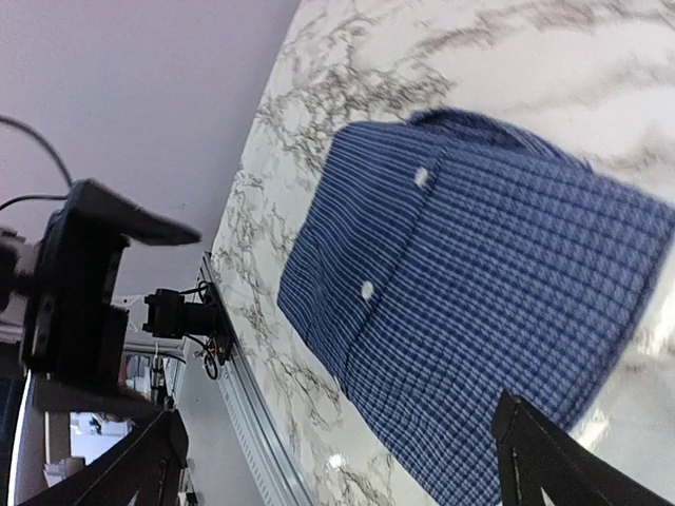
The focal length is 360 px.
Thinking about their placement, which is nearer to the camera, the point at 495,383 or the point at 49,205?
the point at 495,383

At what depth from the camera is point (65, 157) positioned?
0.590 meters

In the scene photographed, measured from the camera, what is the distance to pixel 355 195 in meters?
0.307

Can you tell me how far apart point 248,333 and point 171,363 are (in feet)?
2.265

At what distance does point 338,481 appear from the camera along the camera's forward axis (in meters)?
0.306

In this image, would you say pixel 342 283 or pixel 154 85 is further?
pixel 154 85

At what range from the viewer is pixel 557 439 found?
0.067 m

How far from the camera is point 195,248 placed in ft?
2.691

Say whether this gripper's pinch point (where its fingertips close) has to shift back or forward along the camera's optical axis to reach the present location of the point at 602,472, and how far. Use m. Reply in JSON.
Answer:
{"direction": "back", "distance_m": 0.043}

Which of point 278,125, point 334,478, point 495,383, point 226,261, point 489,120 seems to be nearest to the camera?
point 495,383

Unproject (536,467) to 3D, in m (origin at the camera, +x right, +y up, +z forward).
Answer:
(0.051, -0.054, 0.069)

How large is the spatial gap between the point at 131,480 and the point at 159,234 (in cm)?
13.0

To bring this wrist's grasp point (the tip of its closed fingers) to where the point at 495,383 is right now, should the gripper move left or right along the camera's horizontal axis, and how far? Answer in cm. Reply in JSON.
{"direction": "right", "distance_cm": 9.1}

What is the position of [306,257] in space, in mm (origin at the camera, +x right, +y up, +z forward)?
(-22, -7, 358)

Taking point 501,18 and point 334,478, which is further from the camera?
point 334,478

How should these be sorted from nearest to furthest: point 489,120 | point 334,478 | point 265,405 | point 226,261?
point 489,120 < point 334,478 < point 265,405 < point 226,261

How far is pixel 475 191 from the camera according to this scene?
204 millimetres

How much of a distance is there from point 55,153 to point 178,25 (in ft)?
1.182

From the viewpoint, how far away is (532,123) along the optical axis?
0.678 ft

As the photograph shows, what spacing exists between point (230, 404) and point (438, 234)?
494 millimetres

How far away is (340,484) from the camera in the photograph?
0.302m

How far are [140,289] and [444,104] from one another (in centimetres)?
78.8

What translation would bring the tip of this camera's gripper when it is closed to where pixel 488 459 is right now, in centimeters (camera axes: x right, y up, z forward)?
(9.0, -6.7, 7.6)

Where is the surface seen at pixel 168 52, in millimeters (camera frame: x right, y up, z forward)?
(-322, 398, 608)

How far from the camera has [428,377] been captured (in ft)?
0.694

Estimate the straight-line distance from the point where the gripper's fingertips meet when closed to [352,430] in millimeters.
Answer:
240

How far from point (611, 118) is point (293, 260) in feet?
1.026
